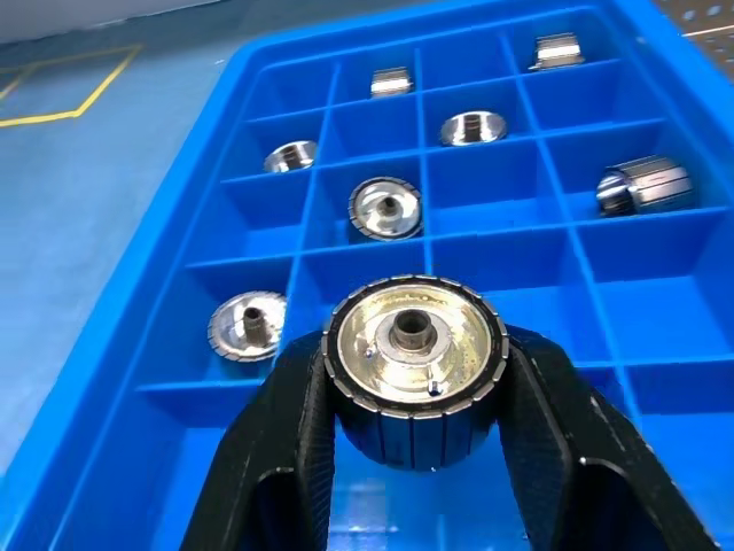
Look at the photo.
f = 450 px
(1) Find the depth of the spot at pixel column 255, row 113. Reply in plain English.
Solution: Its depth is about 0.264 m.
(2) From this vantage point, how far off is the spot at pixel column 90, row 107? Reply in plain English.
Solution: The depth is 0.420 m.
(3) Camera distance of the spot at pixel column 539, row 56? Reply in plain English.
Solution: I'd estimate 0.248 m.
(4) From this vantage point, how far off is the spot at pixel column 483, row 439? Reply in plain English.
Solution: It's roughly 0.092 m from the lens.
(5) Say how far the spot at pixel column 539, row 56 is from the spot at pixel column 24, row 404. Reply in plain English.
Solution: 0.317 m
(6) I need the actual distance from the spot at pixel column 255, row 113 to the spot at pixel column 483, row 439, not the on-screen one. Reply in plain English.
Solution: About 0.233 m.
